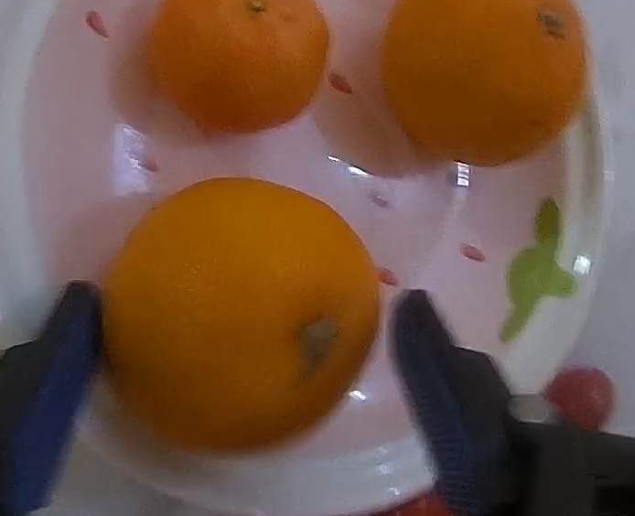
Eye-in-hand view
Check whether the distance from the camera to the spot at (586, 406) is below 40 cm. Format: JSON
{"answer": true}

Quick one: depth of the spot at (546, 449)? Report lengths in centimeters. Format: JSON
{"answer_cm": 7.5}

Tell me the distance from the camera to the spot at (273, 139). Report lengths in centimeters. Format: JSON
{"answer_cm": 15.6}

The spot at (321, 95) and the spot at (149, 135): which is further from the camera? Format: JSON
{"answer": "spot at (321, 95)"}

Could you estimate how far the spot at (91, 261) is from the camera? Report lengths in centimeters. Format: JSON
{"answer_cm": 13.1}

